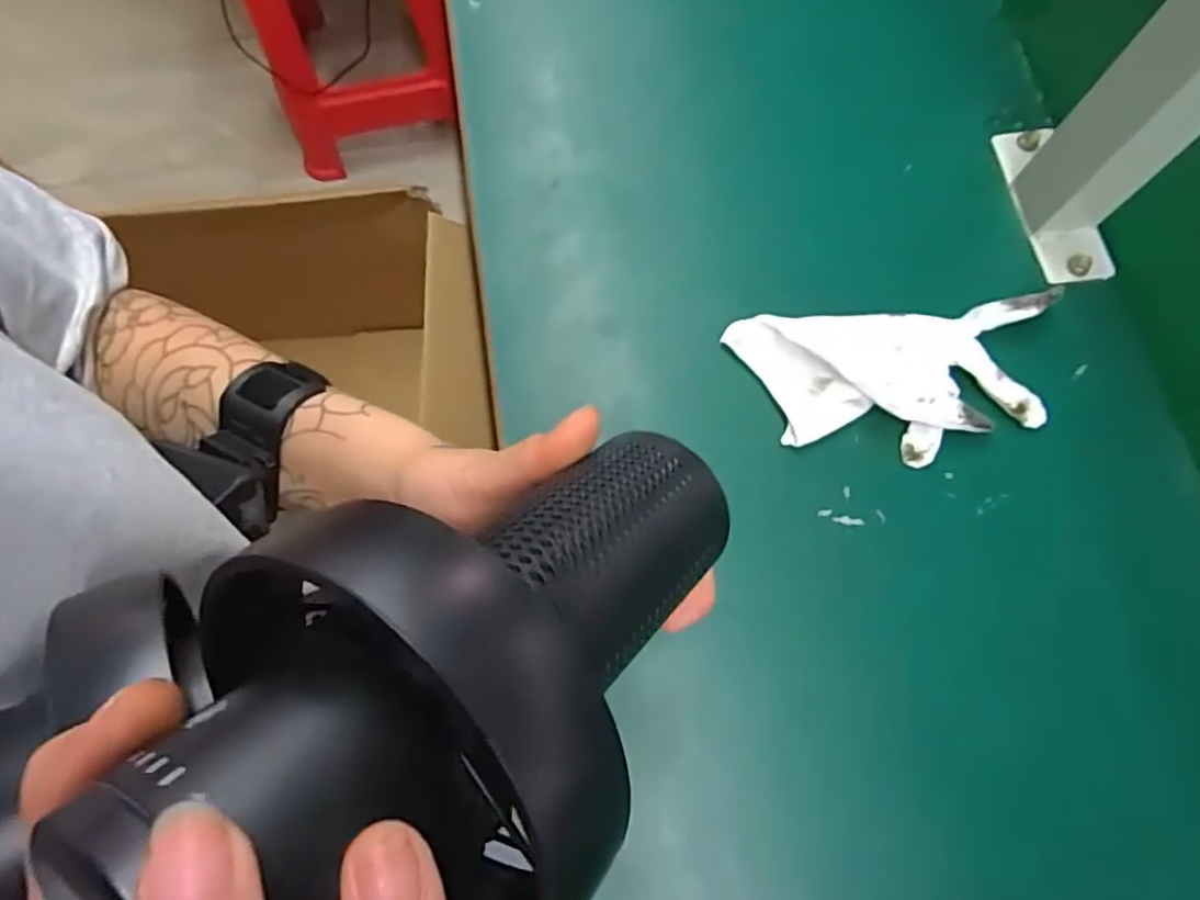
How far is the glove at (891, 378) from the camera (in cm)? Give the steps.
Endpoints: (720, 338), (1048, 308)
True size ≈ 17.0 cm
Size in the image = √((1048 - 720)² + (338 - 308)²) = 329 px
Focal length ≈ 700 px
Depth = focal length × true size / size in the image = 700 × 17.0 / 329 = 36.2 cm
